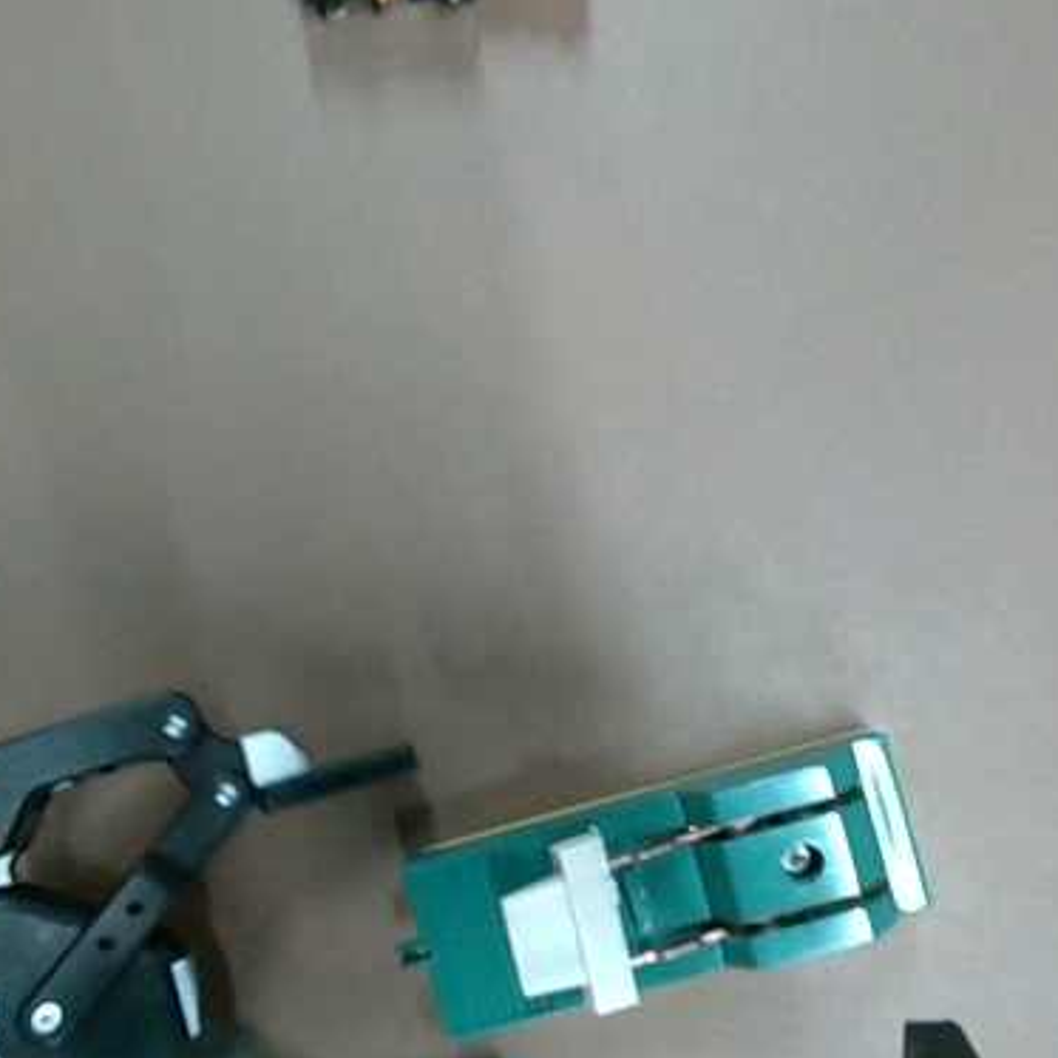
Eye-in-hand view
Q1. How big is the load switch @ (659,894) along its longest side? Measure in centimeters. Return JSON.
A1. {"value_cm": 12.5}

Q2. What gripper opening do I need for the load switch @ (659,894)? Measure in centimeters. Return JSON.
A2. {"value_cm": 4.5}

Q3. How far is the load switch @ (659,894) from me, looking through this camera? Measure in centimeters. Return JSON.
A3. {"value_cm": 25.4}

